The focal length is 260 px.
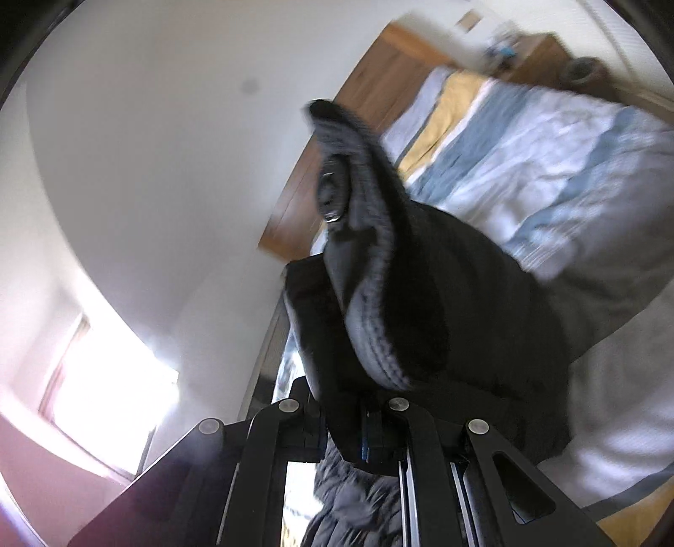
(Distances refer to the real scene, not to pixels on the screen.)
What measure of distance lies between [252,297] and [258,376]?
0.656 meters

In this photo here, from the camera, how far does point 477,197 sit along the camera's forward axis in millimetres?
514

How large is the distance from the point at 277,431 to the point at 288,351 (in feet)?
4.465

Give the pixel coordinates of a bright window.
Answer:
[105, 378]

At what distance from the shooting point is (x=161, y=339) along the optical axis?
60.05 inches

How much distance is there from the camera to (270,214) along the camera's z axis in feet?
5.788

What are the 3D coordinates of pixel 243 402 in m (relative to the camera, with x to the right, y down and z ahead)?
(-0.734, 0.842, 1.705)

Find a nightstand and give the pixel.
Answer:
(543,46)

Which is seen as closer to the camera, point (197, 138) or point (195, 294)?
point (197, 138)

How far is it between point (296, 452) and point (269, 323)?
7.001 feet

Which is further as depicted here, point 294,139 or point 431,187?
point 294,139

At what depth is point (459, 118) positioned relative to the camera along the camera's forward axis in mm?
796

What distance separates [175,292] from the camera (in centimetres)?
168.0

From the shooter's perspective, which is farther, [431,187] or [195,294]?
[195,294]

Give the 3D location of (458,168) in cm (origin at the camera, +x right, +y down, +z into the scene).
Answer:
(33.4, -34.7, 65.4)

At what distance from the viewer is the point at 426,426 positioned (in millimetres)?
65

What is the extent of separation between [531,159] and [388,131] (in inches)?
35.67

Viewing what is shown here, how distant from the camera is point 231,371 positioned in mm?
1764

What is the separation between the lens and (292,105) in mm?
1217
